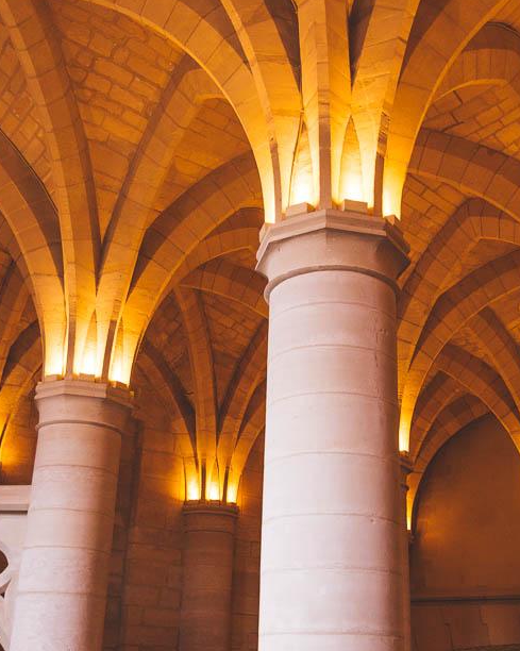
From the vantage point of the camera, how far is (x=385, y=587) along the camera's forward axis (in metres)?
5.01

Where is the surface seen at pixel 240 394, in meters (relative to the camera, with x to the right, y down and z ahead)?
(-0.34, 1.29, 16.11)

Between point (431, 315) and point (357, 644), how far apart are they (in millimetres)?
10005

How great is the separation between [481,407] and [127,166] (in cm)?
1245

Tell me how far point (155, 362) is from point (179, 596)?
434 cm

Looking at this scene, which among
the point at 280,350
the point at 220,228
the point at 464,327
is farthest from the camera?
the point at 464,327

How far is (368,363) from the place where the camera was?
5.53 m

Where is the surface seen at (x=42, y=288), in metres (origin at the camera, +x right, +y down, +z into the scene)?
(-2.48, -0.40, 10.27)

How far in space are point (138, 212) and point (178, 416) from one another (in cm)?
702

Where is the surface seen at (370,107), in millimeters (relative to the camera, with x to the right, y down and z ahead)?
(827, -1590, 6538)

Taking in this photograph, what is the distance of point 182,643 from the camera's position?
15.1 metres

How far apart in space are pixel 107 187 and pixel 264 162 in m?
3.99

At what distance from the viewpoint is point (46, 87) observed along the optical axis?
945cm

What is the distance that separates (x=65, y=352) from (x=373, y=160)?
4.88m

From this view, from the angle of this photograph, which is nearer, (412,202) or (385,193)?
(385,193)

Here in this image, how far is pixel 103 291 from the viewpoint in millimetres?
10126

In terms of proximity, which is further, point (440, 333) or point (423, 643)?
point (423, 643)

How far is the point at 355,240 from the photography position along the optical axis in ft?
19.3

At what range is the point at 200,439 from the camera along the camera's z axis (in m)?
16.1

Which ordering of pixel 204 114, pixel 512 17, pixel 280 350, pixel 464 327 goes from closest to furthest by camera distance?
pixel 280 350 → pixel 512 17 → pixel 204 114 → pixel 464 327

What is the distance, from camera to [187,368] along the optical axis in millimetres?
16502

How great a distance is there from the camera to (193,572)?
15.4 m

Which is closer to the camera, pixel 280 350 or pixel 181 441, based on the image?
pixel 280 350
